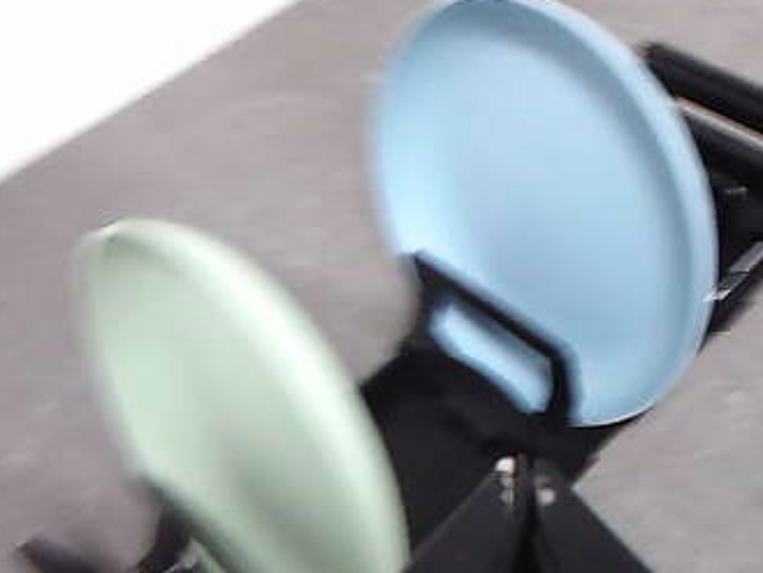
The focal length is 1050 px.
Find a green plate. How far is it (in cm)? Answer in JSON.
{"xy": [233, 404], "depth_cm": 44.7}
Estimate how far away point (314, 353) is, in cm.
33.7
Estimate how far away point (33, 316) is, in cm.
63.1
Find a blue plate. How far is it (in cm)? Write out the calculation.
Location: (536, 161)
Endpoints: (399, 43), (704, 332)
Span in the image = sqrt((704 - 399)**2 + (332 - 43)**2) = 420 px
Actual span ~ 19.1 cm
Depth = focal length * actual span / span in the image = 1050 * 19.1 / 420 = 47.8 cm
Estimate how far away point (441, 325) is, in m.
0.536
